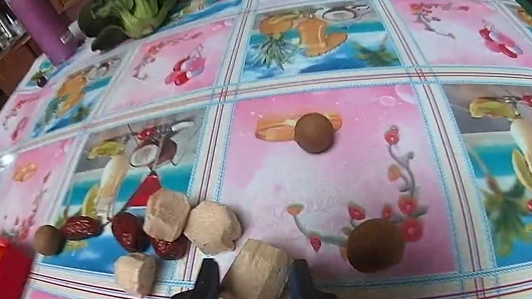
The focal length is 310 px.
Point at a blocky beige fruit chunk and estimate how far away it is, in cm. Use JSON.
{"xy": [253, 283], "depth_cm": 11.9}
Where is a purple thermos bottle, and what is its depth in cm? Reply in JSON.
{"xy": [51, 23], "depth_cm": 37.8}
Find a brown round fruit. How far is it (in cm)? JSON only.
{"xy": [375, 245], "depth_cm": 11.9}
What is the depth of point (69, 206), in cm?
21.2
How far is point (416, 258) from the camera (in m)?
0.13
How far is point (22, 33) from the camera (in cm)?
111.1
